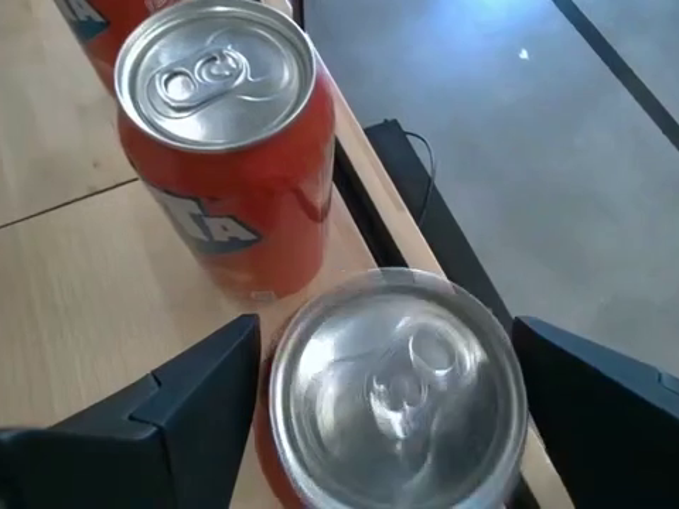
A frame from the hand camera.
Can you tell if pixel [256, 250] is closer to the camera than pixel [440, 325]? True or false?
false
So how far away from us is pixel [423, 317] in this picture? Tell me briefly.
Relative to the camera, pixel [423, 317] sits at a depth of 10.2 centimeters.
how about pixel [343, 176], is it farther than 13 centimeters from the camera
True or false?
true
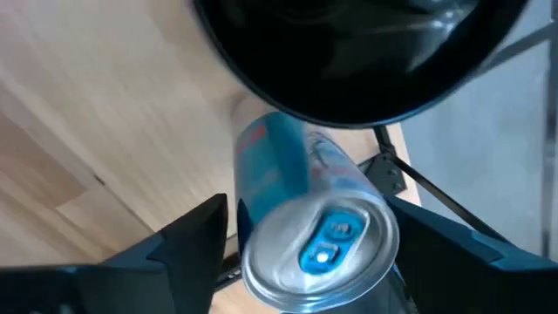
Can you tell if pixel [139, 60] is closer to the camera than pixel [285, 281]? True or false?
false
So how far away from us is pixel [418, 244] in this picture? Tell me briefly.
Relative to the camera, pixel [418, 244] sits at a depth of 8.1 centimeters.
how about pixel [145, 67], is it farther than 40 centimeters from the camera
True or false?
false
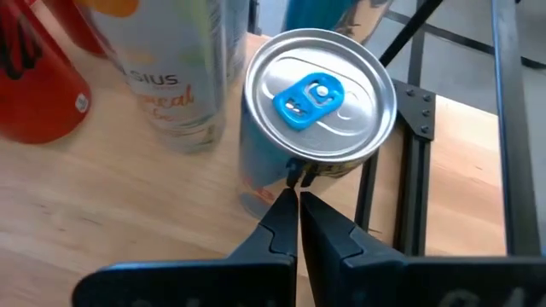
Can you tell if pixel [102, 214] is closer to the camera than pixel [291, 199]? True or false?
false
So how far away from us is pixel [453, 122] in this picture? Tell me briefly.
Relative to the camera, pixel [453, 122] sits at a depth of 30.8 centimeters.
how about pixel [107, 193], is it farther than 41 centimeters from the camera
True or false?
false
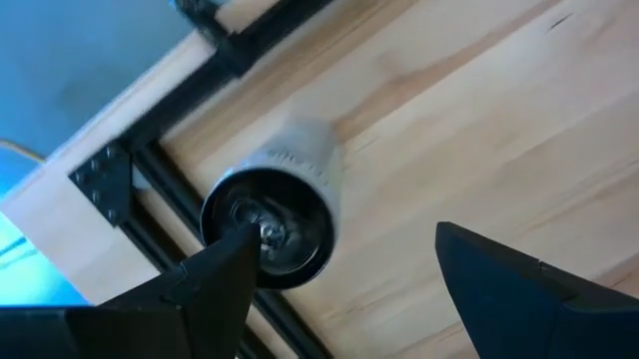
Can you tell if pixel [395, 78] is closer to the camera than pixel [511, 301]? True or false?
false
So how far away from us is pixel [422, 139] in this picture? Tell me briefly.
Relative to the camera, pixel [422, 139] sits at a depth of 26.2 centimeters.
how about pixel [492, 31], is it farther than 40 centimeters from the camera
True or false?
false
